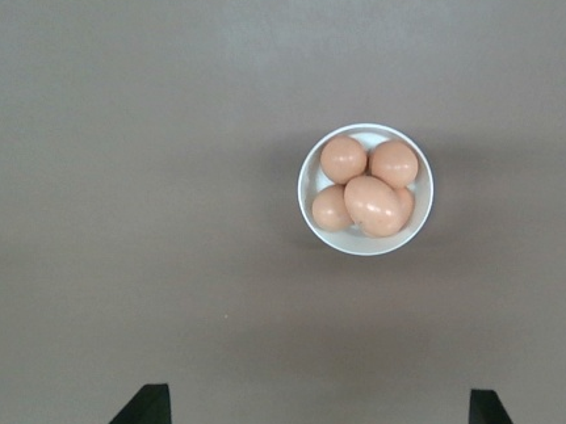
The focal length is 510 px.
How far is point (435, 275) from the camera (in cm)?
51.4
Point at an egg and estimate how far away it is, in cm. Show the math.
Location: (344, 158)
Edge pixels: (324, 173), (360, 146)
Apparent span = sqrt((360 - 324)**2 + (173 - 146)**2) = 45 px
Real span ~ 3.8 cm
Distance = focal length * real span / apparent span = 510 * 3.8 / 45 = 43.1 cm
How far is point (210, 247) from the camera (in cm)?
50.9
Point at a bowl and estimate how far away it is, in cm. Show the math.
Location: (347, 240)
Edge pixels: (298, 189), (432, 189)
Apparent span = 432 - 298 = 134 px
Real span ~ 11.8 cm
Distance = focal length * real span / apparent span = 510 * 11.8 / 134 = 44.9 cm
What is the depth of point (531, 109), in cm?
46.7
